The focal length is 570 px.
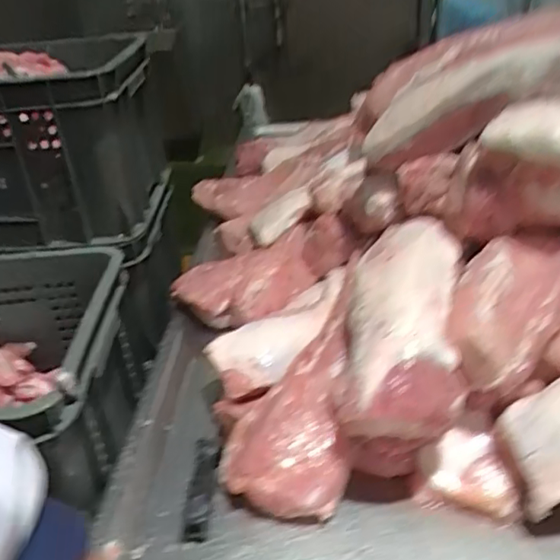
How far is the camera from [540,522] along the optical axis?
0.615 m

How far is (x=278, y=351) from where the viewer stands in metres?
0.773

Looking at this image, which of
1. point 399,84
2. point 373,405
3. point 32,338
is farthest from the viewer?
point 399,84

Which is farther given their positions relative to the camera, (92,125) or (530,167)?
(92,125)

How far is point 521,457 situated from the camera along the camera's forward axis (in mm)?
605

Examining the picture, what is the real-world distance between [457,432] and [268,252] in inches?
17.99

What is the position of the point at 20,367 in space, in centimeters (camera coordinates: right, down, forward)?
(-41.0, 13.9, 90.8)

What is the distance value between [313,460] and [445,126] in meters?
0.470

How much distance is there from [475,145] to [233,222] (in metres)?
0.608

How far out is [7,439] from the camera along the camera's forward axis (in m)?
0.345

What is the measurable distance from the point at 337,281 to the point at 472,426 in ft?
0.974

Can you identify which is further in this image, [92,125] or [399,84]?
[399,84]

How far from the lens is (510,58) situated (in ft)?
2.416

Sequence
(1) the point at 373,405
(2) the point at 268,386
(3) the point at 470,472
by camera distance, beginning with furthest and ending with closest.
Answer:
(2) the point at 268,386 → (3) the point at 470,472 → (1) the point at 373,405

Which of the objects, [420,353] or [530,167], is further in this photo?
[530,167]

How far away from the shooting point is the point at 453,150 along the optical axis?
76.5 centimetres

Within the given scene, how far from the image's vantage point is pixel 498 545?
1.986 feet

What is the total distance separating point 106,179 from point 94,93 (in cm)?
12.5

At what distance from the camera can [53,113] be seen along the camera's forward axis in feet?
2.428

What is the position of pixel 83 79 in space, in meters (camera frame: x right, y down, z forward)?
(-0.249, -0.254, 0.728)

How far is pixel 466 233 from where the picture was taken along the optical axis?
734 millimetres

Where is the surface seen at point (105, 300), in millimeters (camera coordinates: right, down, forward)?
(-230, 27, 755)

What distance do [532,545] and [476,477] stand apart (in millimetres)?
83
